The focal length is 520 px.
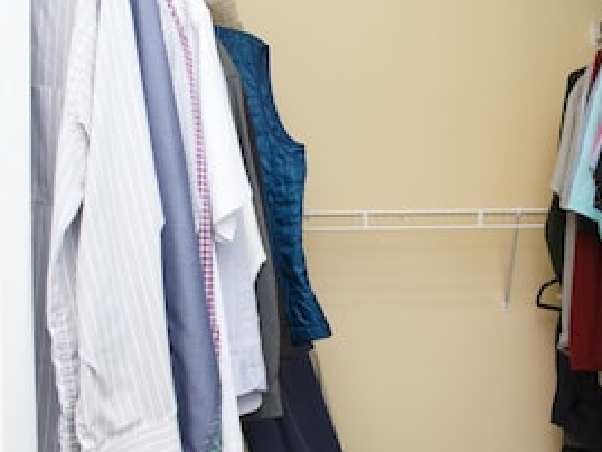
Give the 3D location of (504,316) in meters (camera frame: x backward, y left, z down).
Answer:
(-1.59, -0.67, 0.30)

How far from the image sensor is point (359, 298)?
5.52 feet

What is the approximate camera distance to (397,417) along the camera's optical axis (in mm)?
1653

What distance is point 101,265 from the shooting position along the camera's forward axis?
658 mm

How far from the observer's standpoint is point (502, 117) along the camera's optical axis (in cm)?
159

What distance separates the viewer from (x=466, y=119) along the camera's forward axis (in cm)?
161

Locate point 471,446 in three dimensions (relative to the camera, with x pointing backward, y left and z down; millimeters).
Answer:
(-1599, -562, 717)

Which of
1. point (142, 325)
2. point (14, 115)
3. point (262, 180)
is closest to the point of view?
point (14, 115)

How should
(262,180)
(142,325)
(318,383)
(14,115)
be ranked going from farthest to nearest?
1. (318,383)
2. (262,180)
3. (142,325)
4. (14,115)

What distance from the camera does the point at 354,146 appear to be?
1.68 metres

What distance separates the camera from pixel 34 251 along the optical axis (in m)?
0.72

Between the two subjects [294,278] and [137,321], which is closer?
[137,321]

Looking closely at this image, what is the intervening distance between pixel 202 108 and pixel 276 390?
0.50m

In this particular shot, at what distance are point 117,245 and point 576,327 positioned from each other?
1010 mm

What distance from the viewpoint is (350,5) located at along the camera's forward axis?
5.52ft

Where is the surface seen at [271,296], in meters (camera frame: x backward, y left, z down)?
(-0.98, 0.04, 0.13)

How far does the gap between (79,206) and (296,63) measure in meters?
1.18

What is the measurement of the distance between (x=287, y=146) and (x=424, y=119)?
620 mm

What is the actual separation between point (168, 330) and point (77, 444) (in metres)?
0.16

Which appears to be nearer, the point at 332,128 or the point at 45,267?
the point at 45,267

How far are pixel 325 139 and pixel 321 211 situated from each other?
9.3 inches

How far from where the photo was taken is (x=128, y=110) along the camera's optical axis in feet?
2.28

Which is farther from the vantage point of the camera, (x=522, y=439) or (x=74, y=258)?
(x=522, y=439)
